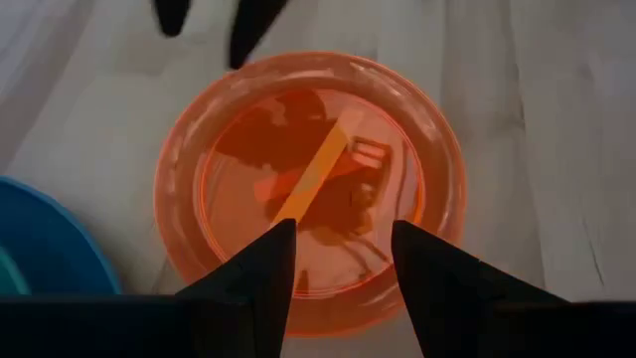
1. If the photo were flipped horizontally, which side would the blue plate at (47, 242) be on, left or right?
right
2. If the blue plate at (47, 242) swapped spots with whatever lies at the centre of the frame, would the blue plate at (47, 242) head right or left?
right
